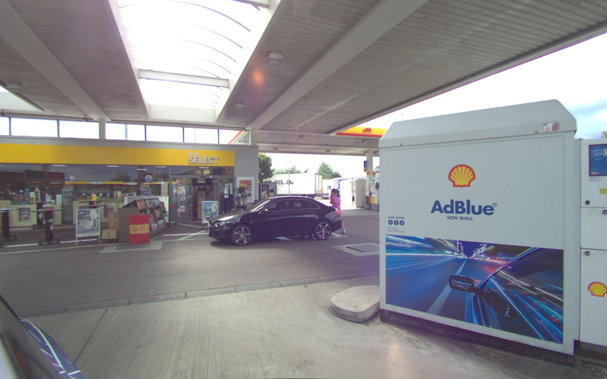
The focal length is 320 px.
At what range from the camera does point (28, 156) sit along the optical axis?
13667 millimetres

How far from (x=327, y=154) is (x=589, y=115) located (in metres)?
27.7

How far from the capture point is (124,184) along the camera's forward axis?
22.2m

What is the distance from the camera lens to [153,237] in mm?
11352

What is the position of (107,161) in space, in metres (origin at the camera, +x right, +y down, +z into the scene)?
(-8.96, -1.22, 14.73)

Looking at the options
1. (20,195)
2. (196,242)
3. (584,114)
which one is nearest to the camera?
(584,114)

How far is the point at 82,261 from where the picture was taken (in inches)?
295

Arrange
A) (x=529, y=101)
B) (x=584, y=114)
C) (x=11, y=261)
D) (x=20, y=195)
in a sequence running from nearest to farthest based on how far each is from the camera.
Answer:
(x=584, y=114) < (x=529, y=101) < (x=11, y=261) < (x=20, y=195)

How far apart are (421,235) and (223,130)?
11.3m

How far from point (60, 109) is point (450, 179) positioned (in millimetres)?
15360

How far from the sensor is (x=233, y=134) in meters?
21.4

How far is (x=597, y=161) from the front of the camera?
2.65 meters

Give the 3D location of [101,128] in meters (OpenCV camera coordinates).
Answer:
(-9.24, -2.74, 14.80)

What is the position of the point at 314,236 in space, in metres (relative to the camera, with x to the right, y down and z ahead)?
(0.55, 1.66, 11.13)

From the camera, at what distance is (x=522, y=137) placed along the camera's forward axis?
2.85m

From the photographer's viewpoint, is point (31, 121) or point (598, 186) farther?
point (31, 121)

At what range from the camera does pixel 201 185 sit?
2229 cm

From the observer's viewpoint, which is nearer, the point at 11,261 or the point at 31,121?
the point at 11,261

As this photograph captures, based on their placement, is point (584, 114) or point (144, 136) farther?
point (144, 136)

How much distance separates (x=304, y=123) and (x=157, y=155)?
756 centimetres

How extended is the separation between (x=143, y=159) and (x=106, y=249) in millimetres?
7168

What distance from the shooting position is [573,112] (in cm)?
262

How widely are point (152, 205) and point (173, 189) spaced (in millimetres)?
4422
